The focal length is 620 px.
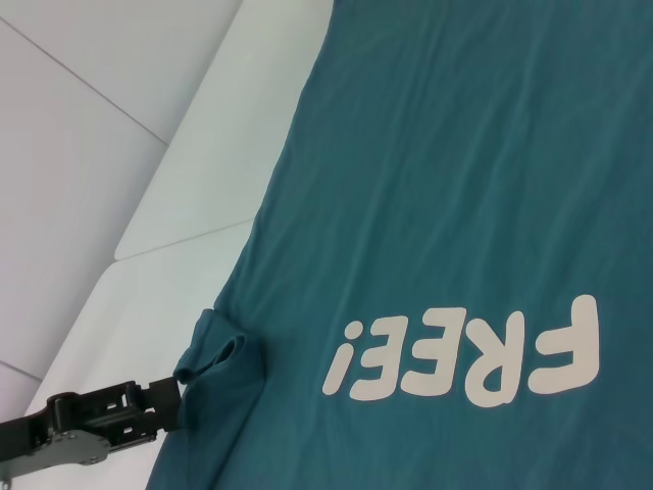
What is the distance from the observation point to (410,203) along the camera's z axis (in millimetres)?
435

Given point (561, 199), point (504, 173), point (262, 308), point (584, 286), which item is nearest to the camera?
point (584, 286)

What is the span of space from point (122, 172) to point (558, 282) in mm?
725

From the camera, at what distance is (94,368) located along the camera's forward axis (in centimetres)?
68.4

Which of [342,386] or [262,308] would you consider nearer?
[342,386]

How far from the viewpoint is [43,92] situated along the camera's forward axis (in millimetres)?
826

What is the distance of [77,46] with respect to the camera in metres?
0.86

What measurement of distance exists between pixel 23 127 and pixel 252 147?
330mm

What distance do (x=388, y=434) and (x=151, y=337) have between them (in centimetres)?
35.2

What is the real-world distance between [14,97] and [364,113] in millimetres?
508

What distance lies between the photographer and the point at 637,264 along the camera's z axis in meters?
0.29

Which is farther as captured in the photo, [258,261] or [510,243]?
[258,261]

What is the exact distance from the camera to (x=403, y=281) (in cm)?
39.7

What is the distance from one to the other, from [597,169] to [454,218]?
0.09m

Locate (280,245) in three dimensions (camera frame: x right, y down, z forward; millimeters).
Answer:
(-45, -2, 532)

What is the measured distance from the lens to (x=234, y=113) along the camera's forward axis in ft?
2.64

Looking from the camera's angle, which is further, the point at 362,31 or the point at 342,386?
the point at 362,31

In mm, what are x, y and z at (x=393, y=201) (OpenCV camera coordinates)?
(45, -33, 450)

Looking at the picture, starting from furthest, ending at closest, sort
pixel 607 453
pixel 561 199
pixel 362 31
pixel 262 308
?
pixel 362 31, pixel 262 308, pixel 561 199, pixel 607 453

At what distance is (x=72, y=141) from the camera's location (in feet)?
2.78

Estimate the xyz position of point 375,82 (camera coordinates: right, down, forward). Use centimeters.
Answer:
(4.0, -15.1, 56.7)

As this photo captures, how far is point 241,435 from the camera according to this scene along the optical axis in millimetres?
429

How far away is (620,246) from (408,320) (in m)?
0.13
